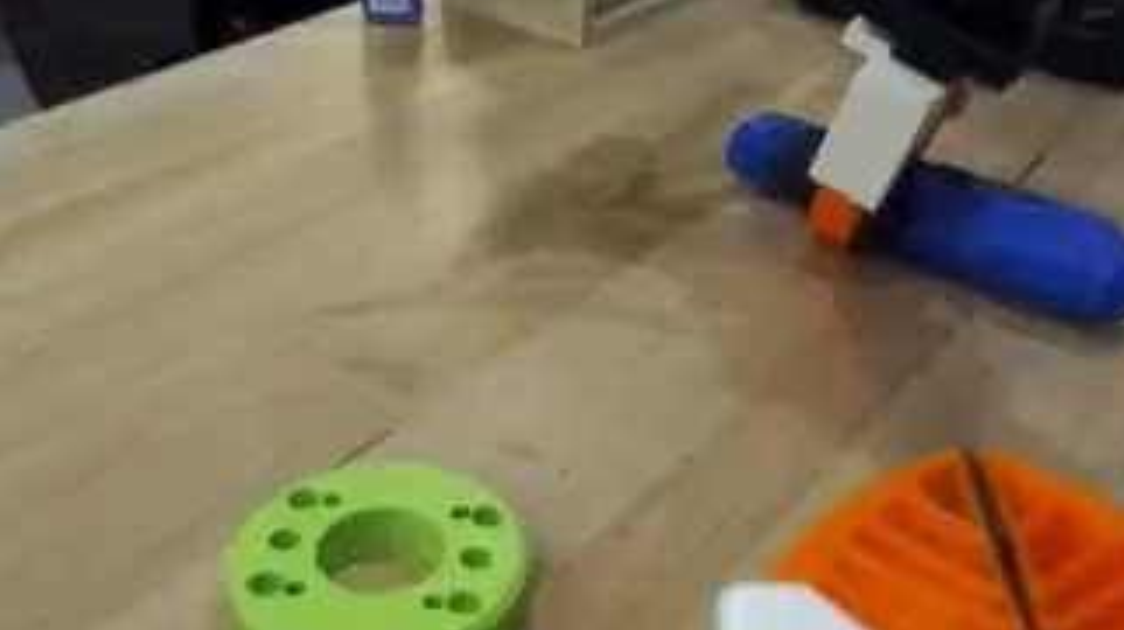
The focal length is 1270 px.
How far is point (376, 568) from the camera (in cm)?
40.3
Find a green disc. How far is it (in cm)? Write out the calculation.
Position in the image: (379, 554)
Edges: (225, 581), (526, 581)
Apparent size = 526 - 225 = 301 px
Actual size ≈ 8.7 cm
Distance = focal length · actual size / apparent size = 1270 · 8.7 / 301 = 36.7 cm
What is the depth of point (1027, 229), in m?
0.535
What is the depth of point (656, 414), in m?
0.482
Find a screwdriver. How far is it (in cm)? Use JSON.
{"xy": [1034, 250], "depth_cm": 53.2}
